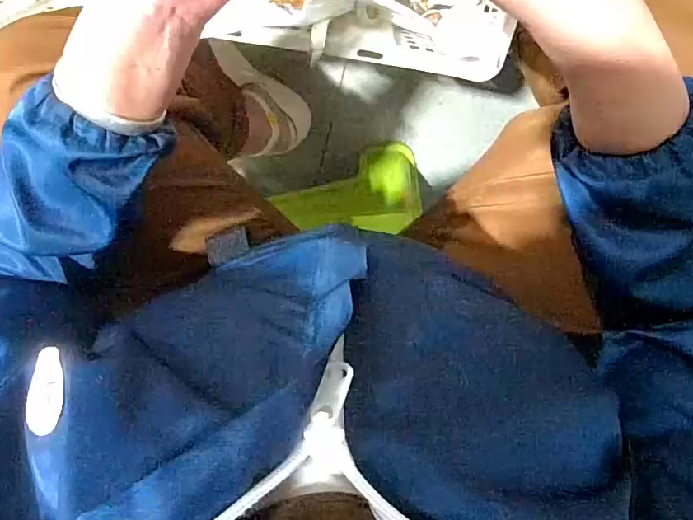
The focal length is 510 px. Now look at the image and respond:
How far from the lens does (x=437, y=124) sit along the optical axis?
0.792 meters

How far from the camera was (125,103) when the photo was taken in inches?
8.82

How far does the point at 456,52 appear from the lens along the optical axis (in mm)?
403

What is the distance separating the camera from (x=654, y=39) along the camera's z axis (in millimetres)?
162

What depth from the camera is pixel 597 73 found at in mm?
168

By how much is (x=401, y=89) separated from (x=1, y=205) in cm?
62.9

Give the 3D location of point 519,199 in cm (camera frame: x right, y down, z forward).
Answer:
(13.1, -4.6, 36.8)

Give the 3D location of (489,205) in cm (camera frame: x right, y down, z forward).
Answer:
(11.4, -4.3, 39.3)

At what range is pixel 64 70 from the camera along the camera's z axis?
0.212 meters

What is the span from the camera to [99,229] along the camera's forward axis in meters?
0.258

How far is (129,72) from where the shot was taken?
0.214 metres

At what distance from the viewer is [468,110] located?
785 millimetres

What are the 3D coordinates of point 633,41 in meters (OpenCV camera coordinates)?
(0.109, -0.083, 0.157)
